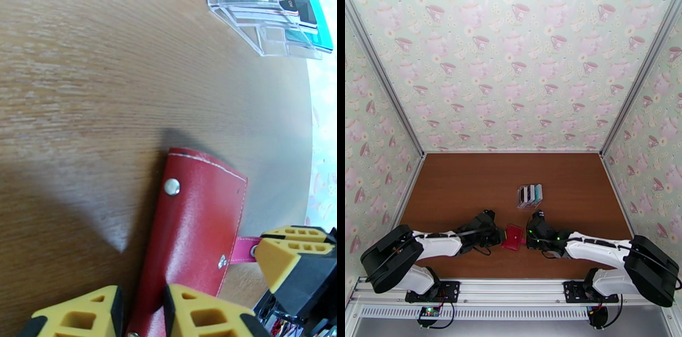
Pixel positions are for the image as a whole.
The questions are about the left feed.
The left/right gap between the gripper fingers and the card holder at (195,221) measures 17mm to the right.
